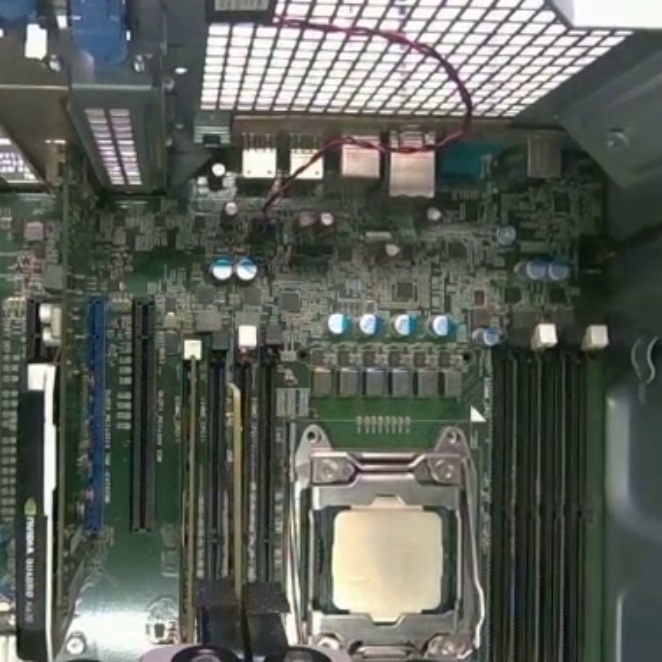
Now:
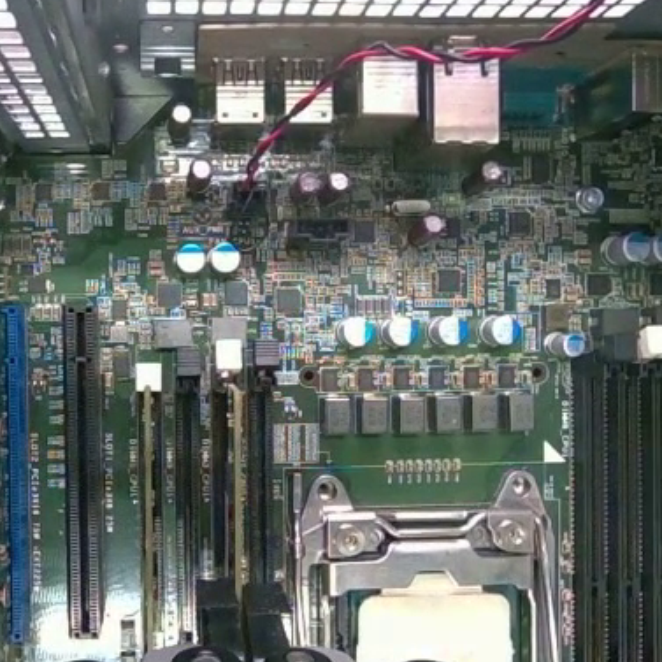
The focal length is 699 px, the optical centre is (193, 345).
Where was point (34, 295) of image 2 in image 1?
[110, 293]
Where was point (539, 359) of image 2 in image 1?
[468, 347]
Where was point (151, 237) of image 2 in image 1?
[194, 254]
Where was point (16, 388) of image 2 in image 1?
[99, 357]
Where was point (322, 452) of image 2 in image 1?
[311, 408]
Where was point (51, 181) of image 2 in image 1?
[125, 213]
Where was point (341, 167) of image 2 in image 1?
[329, 209]
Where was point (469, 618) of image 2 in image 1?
[412, 529]
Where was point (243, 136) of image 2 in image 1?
[260, 185]
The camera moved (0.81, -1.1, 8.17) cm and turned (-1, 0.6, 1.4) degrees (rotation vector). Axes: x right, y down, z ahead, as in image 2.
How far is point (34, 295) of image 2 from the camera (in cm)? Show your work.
In image 1: (110, 293)
Lens distortion: small
Corrected for the turn = (110, 293) rotated by (1, -0.6, -1.4) degrees = (101, 283)
Parallax in x = 101 - 34 = 67 px
Pixels from centre = 101 - 193 = -92 px
Depth = (focal length * move right - pixels from centre * move ahead) / parallax = (699 * 0.81 - (-92) * 8.17) / 67 = (566.19 - (-751.64)) / 67 = 1317.83 / 67 = 19.7 cm
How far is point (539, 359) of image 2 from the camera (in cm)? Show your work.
In image 1: (468, 347)
Lens distortion: small
Corrected for the turn = (468, 347) rotated by (1, -0.6, -1.4) degrees = (459, 328)
Parallax in x = 459 - 539 = -80 px
Pixels from centre = 459 - 193 = 266 px
Depth = (focal length * move right - pixels from centre * move ahead) / parallax = (699 * 0.81 - 266 * 8.17) / (-80) = (566.19 - 2173.22) / (-80) = -1607.03 / (-80) = 20.1 cm
